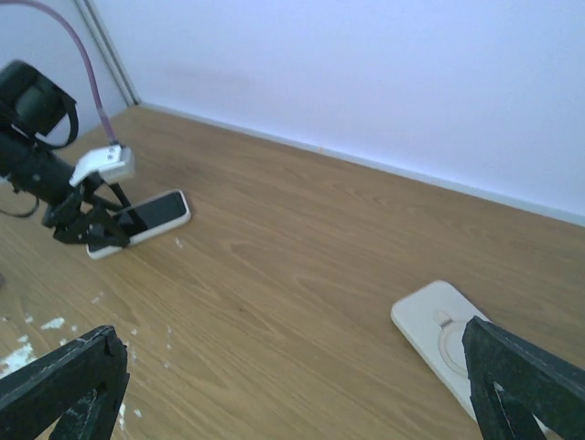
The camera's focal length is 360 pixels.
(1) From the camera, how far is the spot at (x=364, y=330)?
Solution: 37 cm
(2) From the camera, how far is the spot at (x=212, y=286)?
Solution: 44 cm
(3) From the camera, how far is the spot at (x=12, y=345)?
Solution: 42 cm
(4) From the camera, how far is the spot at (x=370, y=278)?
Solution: 41 cm
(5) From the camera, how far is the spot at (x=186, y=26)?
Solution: 64 cm
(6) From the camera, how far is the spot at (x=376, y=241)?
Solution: 45 cm
